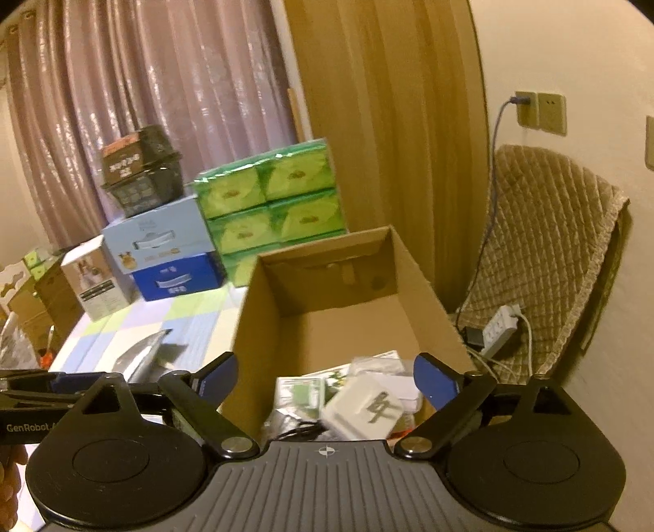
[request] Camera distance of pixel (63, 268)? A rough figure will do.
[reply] about 54 cm
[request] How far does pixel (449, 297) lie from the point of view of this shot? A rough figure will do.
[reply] about 101 cm
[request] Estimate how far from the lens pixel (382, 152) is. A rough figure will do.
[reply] about 72 cm
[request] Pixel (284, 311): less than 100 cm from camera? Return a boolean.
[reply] true
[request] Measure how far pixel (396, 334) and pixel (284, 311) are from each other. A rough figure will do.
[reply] about 19 cm
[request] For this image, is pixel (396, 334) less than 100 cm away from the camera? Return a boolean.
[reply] true
